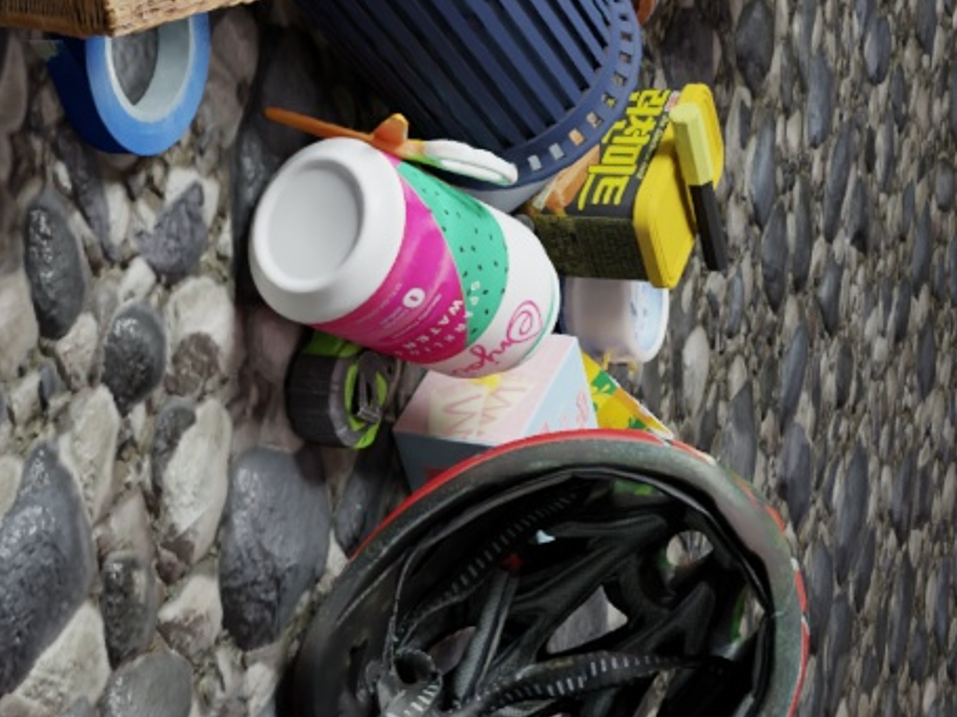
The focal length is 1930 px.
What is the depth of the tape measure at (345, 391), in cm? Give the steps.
Edges: (287, 368), (399, 410)
True span across the view: about 6.0 cm
Span in pixels = sqrt((399 - 287)^2 + (410 - 368)^2) = 120 px
Distance = focal length * true span / span in pixels = 1930 * 6.0 / 120 = 96.5 cm
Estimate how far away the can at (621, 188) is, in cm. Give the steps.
Edges: (659, 89), (659, 289)
True span across the view: about 12.4 cm
Span in pixels = 289 - 89 = 200 px
Distance = focal length * true span / span in pixels = 1930 * 12.4 / 200 = 119.7 cm
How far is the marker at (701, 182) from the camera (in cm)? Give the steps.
Edges: (688, 84), (720, 271)
True span across the view: about 11.4 cm
Span in pixels = sqrt((720 - 688)^2 + (271 - 84)^2) = 190 px
Distance = focal length * true span / span in pixels = 1930 * 11.4 / 190 = 115.8 cm
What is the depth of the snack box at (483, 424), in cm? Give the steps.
Edges: (394, 446), (588, 368)
True span across the view: about 11.8 cm
Span in pixels = sqrt((588 - 394)^2 + (446 - 368)^2) = 209 px
Distance = focal length * true span / span in pixels = 1930 * 11.8 / 209 = 109.0 cm
